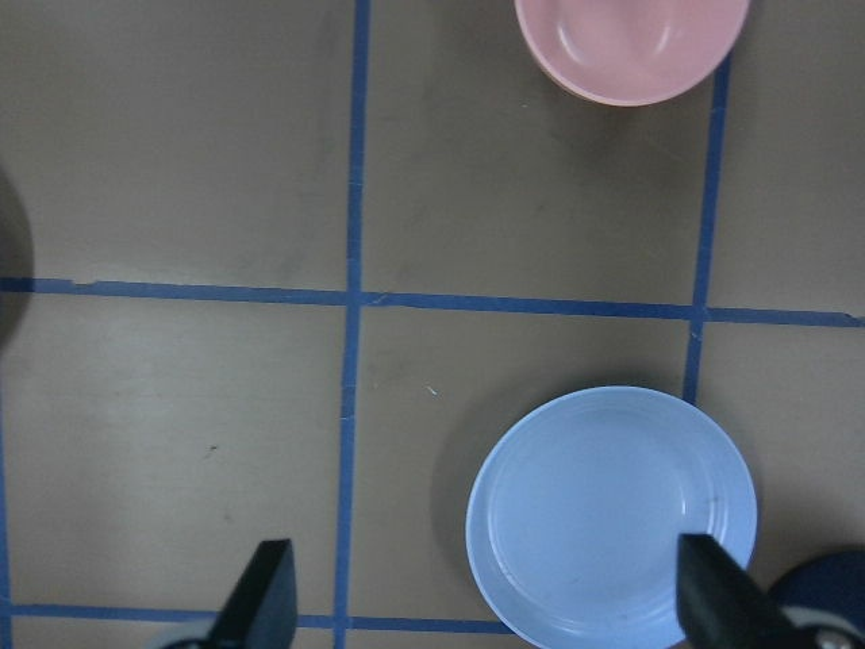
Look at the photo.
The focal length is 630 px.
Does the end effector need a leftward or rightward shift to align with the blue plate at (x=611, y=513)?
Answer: right
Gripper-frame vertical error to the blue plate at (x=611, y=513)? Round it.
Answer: 0.11 m down
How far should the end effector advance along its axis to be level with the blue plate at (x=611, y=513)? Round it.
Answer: ~0.28 m
